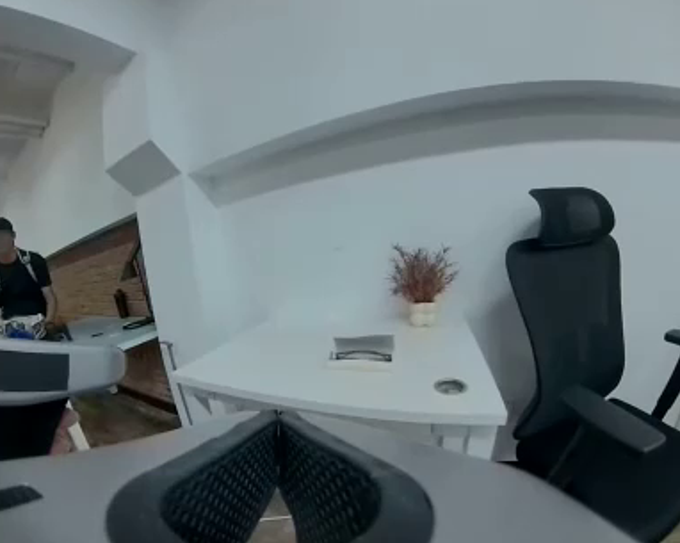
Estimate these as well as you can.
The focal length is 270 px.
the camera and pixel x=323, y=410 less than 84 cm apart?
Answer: yep
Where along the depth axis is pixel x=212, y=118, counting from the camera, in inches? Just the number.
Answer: 37.7
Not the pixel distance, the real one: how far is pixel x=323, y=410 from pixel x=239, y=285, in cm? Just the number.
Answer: 87.0
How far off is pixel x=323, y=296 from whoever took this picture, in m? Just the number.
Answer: 1.104
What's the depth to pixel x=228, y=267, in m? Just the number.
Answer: 1.218
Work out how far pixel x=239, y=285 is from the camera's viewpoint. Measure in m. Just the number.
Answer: 1.214
